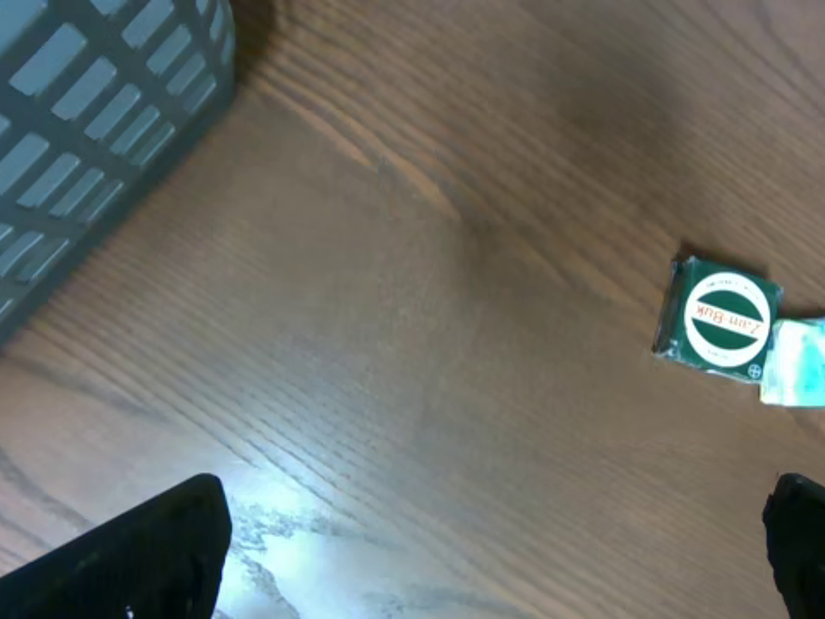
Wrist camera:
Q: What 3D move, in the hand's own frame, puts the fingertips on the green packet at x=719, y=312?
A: 0.134 metres to the right; 0.074 metres down; 0.226 metres forward
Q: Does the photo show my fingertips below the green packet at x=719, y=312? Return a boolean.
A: true
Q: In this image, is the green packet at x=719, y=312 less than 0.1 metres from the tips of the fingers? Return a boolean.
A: false
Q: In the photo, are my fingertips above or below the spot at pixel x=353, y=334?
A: below
